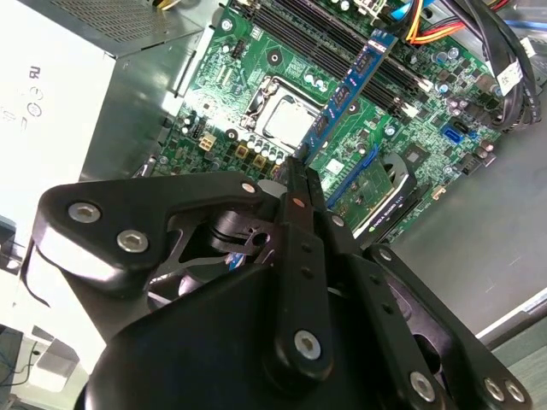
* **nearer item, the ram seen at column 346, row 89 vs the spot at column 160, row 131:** ram seen at column 346, row 89
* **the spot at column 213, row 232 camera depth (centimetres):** 11.2
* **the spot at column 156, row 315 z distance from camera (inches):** 2.6
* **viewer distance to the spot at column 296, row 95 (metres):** 0.276
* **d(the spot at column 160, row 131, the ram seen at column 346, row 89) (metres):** 0.195
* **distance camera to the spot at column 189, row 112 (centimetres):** 29.4
